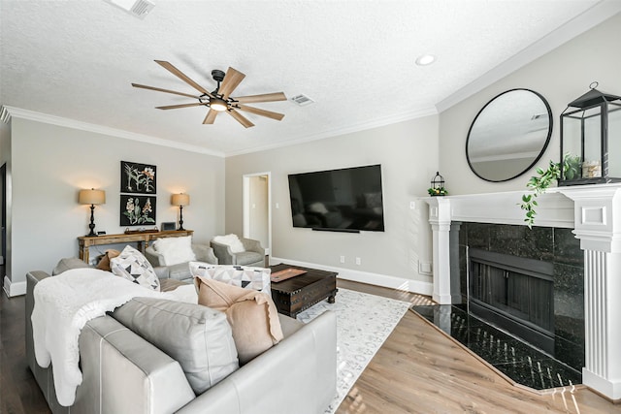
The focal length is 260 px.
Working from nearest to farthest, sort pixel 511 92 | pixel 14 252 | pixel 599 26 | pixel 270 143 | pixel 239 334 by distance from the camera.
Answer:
pixel 239 334
pixel 599 26
pixel 511 92
pixel 14 252
pixel 270 143

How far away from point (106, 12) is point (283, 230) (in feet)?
13.2

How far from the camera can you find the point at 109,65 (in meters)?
2.52

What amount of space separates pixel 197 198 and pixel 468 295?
17.2 feet

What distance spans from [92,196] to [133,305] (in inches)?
151

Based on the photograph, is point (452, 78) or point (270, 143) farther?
point (270, 143)

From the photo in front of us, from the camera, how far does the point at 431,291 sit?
11.7 feet

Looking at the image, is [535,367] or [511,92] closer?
[535,367]

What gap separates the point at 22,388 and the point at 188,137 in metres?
4.07

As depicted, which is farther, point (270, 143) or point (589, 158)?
point (270, 143)

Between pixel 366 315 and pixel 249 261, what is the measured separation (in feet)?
6.87

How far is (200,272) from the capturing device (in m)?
1.68

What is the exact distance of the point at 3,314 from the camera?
3.04 metres

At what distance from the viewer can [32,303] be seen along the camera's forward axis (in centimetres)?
178

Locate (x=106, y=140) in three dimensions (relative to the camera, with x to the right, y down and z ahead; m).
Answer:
(-3.48, -1.14, 4.46)

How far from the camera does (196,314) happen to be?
1.01m

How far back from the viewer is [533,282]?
2385mm

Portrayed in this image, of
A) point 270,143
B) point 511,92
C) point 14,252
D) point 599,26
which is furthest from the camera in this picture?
point 270,143

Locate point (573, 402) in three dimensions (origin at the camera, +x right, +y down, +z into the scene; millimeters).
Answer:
(1673, 1245, 1663)

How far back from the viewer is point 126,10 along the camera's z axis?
1.82 meters

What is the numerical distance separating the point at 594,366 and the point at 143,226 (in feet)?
19.6

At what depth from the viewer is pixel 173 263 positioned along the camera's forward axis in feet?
11.9

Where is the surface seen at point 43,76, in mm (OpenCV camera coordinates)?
(-2790, -1367, 2732)
